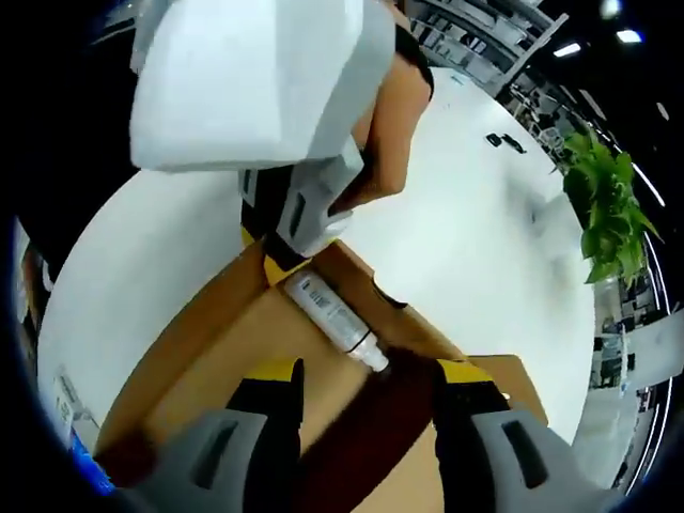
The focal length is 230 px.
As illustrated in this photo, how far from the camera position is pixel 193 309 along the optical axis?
10.3 cm

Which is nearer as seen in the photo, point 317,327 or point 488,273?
point 317,327

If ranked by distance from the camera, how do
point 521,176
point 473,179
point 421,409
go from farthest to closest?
1. point 521,176
2. point 473,179
3. point 421,409

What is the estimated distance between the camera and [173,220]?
0.187m

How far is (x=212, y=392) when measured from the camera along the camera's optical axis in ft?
0.475

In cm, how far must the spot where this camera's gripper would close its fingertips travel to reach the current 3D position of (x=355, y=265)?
5.6

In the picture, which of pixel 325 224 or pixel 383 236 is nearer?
pixel 325 224

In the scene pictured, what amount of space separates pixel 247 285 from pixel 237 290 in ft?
0.039

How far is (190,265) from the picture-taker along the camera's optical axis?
7.11 inches

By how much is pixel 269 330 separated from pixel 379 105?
0.619 feet

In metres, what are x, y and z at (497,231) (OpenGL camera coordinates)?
(0.257, 0.056, -0.355)

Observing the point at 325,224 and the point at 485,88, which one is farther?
the point at 485,88

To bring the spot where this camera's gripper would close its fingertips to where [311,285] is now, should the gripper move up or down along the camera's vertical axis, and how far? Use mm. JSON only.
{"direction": "up", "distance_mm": 36}

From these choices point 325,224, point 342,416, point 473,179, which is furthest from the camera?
point 473,179

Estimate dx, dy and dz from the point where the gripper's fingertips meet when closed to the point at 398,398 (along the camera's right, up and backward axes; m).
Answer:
(0.022, -0.056, -0.030)

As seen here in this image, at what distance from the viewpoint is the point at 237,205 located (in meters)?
0.218

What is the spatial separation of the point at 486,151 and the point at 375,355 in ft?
1.939

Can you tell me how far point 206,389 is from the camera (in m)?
0.144

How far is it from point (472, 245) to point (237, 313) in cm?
32.3

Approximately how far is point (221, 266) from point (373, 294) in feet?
0.495

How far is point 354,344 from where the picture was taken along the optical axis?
17.8 cm

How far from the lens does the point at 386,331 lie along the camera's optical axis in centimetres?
17.8

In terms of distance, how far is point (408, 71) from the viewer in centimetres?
7.3

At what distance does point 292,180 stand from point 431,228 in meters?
0.238

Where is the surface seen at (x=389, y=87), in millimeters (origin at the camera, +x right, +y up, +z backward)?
(14, 77, -77)

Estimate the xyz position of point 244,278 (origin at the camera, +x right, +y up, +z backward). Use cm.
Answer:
(-7.7, -1.1, -14.0)

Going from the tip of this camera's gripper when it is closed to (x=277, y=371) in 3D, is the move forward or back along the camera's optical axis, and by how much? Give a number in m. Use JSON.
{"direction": "back", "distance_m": 0.039}
